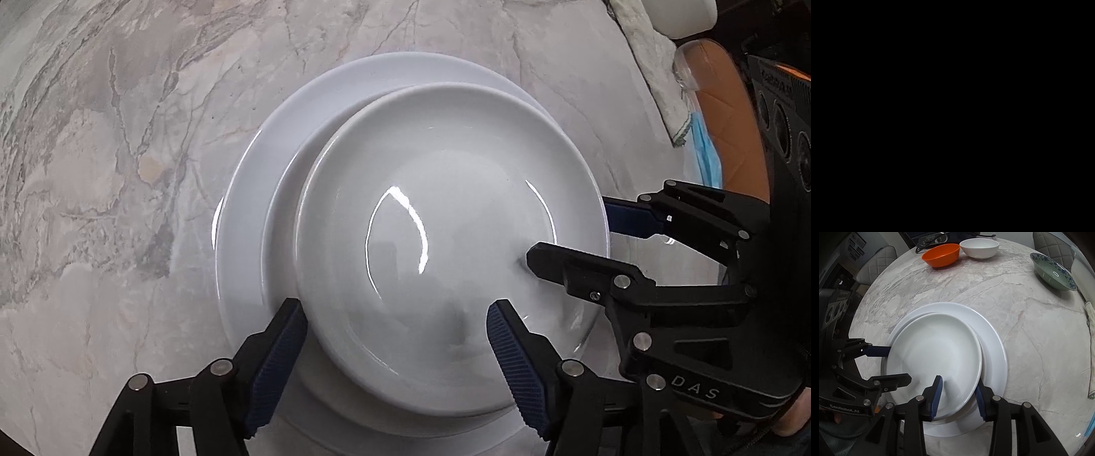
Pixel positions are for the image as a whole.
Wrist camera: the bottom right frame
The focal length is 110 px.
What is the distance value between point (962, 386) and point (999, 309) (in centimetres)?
14.3

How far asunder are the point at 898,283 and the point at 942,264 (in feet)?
0.56

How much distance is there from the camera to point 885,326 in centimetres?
22.7

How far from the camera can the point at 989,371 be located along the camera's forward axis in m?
0.13

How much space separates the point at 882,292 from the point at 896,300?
5.86 inches

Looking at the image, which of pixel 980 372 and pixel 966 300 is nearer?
pixel 980 372

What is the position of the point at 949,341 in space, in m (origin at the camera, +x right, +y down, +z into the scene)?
(-0.011, -0.013, 0.144)

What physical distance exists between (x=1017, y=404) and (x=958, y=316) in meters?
0.17

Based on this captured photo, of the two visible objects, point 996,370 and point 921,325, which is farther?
point 921,325

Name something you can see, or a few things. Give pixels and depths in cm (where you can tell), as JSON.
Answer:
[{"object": "white bowl", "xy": [979, 248]}, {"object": "larger flat white plate", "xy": [993, 345], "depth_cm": 13.6}, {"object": "cable", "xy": [927, 245]}, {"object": "green patterned bowl", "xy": [1053, 271]}, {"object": "white cloth", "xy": [1093, 338]}, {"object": "orange bowl", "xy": [941, 254]}]

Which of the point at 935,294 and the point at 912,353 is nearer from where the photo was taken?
the point at 912,353

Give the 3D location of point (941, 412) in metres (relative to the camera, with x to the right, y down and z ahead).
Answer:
(-0.020, 0.073, 0.111)

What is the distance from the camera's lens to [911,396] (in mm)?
141

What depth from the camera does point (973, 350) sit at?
0.410 ft

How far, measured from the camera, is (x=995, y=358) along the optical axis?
0.13 metres

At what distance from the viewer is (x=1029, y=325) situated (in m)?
0.15

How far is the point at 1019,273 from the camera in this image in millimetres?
177

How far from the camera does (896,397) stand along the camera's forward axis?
14.4 cm
